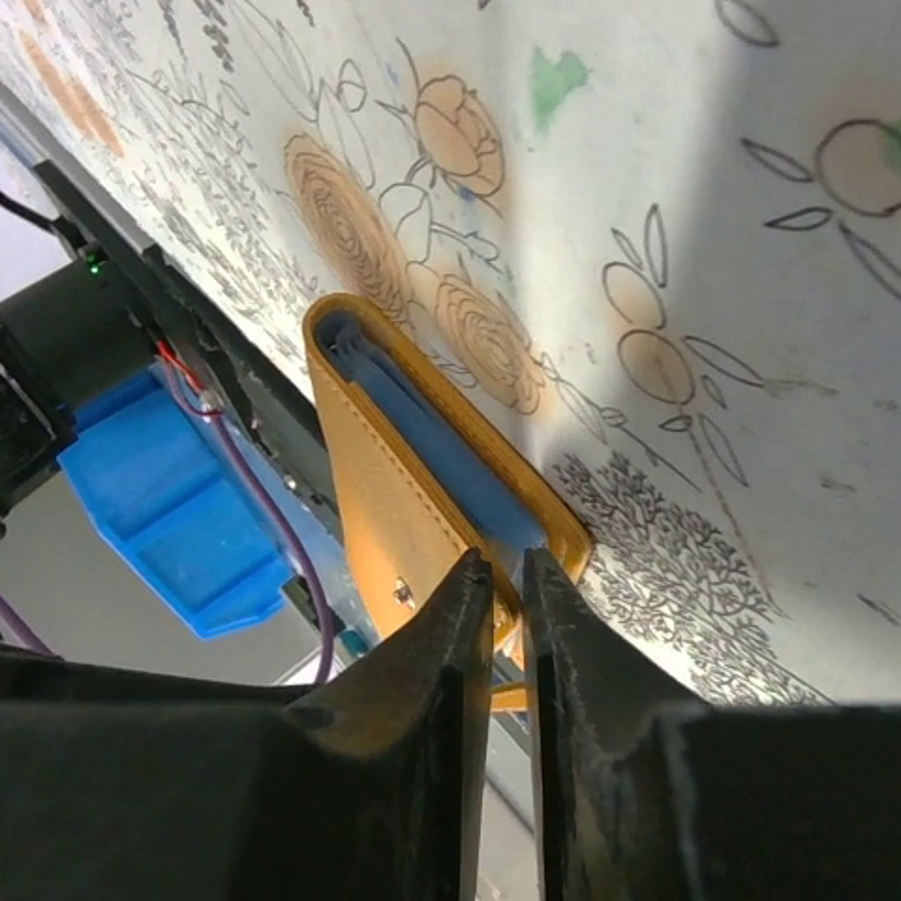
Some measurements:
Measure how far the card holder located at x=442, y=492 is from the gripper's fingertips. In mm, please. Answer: about 18mm
